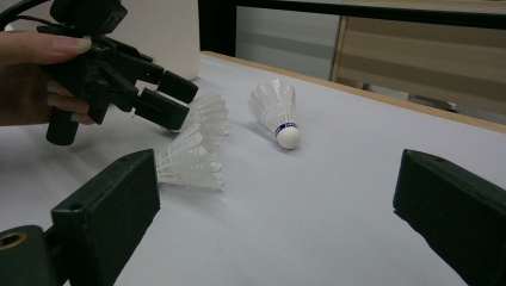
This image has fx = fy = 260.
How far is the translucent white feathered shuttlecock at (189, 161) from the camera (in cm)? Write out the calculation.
Physical size ≈ 4.9 cm
Endpoints: (189, 126), (189, 185)
Size in the image = 185 - 126 = 59 px
Depth = focal length · physical size / size in the image = 260 · 4.9 / 59 = 21.6 cm
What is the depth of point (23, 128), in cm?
31.6
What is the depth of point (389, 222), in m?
0.202
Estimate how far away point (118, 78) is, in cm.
20.7
